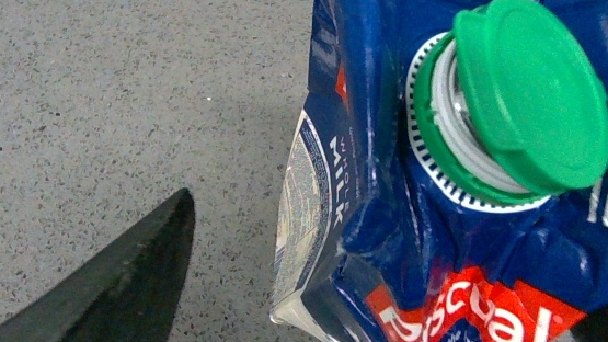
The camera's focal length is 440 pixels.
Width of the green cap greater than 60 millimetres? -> No
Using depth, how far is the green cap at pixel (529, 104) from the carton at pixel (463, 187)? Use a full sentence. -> Between the green cap and the carton, the distance is 16 millimetres.
